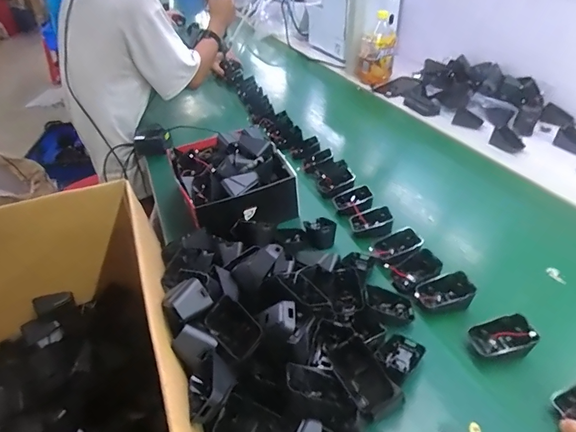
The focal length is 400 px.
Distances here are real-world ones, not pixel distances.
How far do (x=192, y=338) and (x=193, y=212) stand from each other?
11.02 inches

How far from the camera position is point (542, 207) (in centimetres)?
74.5

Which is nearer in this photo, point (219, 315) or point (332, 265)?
point (219, 315)

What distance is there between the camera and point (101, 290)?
76.1cm

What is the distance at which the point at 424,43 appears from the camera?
1354 mm

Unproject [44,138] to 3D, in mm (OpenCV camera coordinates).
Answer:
(-1144, -363, 1801)

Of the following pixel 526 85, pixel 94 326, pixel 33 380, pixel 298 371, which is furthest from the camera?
pixel 526 85

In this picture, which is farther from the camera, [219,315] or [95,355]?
[95,355]

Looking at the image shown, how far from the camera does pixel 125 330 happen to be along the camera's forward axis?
0.705m

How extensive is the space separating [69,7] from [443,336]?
119.6 centimetres

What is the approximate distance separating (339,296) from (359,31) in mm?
992

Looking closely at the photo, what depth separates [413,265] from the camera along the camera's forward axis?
24.21 inches

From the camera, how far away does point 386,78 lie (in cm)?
128.7

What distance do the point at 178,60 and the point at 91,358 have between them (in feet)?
2.591

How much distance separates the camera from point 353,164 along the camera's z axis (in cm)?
181.7

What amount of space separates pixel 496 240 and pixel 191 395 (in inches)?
25.10

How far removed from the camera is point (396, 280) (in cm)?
61.6

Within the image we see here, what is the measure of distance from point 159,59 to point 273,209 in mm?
632

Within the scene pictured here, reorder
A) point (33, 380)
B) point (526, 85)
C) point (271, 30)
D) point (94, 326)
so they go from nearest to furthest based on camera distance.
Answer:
point (33, 380) < point (94, 326) < point (526, 85) < point (271, 30)

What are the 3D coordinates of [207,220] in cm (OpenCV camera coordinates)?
(-13.4, 0.8, 65.8)

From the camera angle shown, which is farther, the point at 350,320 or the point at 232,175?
the point at 232,175

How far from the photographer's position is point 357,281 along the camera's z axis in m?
0.567

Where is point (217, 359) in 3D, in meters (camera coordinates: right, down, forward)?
(-0.074, 0.149, 0.412)
